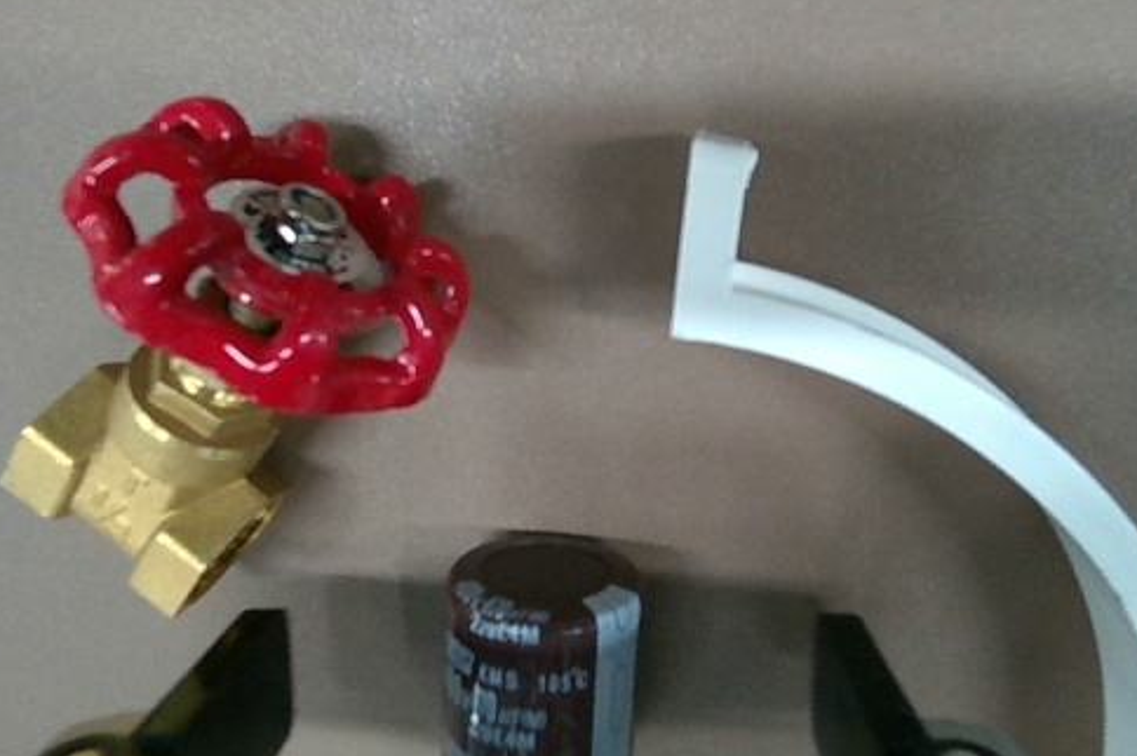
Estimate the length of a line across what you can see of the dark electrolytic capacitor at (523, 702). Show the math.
Actual size ≈ 2.7 cm
Endpoints: (445, 700), (633, 707)
Size in the image = √((633 - 445)² + (707 - 700)²) = 188 px
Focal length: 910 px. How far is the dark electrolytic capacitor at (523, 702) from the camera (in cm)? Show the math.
Depth = focal length · actual size / size in the image = 910 · 2.7 / 188 = 13.1 cm
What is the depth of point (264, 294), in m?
0.103
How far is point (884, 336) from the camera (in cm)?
11.9
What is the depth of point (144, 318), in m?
0.098
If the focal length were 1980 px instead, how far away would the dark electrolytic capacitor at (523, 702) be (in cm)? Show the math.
Depth = focal length · actual size / size in the image = 1980 · 2.7 / 188 = 28.4 cm
